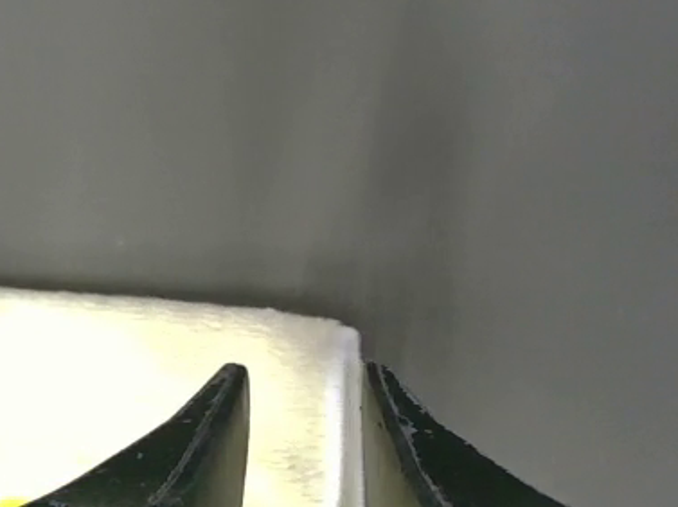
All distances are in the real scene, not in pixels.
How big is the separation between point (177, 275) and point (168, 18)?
0.212ft

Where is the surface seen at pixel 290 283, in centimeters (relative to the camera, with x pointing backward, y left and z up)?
(-18.0, 1.2, -0.8)

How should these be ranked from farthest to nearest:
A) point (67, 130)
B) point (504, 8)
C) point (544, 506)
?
point (67, 130)
point (504, 8)
point (544, 506)

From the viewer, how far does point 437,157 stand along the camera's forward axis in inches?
6.59

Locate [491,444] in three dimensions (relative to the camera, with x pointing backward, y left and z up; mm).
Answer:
(-178, -39, -49)

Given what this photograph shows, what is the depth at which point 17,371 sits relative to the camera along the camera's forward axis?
0.19 m

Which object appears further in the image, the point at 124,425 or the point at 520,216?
the point at 124,425

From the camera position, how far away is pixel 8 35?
183mm

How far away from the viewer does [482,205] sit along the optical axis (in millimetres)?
167

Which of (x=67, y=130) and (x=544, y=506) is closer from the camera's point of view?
(x=544, y=506)

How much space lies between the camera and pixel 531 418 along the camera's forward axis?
0.17 m

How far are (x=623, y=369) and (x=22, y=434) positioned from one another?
0.16m

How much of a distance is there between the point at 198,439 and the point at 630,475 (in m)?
0.12

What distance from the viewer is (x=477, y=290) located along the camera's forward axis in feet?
0.56

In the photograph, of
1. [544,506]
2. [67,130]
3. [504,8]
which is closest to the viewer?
[544,506]

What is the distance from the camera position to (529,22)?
0.16 meters

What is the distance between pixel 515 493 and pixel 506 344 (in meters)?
0.09

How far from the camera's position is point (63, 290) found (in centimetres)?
19.3

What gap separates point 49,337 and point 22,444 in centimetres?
3.5

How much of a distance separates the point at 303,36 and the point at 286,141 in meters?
0.03

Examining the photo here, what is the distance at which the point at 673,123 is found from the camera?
6.15 inches

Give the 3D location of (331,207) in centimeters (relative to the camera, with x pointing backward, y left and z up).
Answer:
(-17.5, 0.2, 1.1)

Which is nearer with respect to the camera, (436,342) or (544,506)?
(544,506)
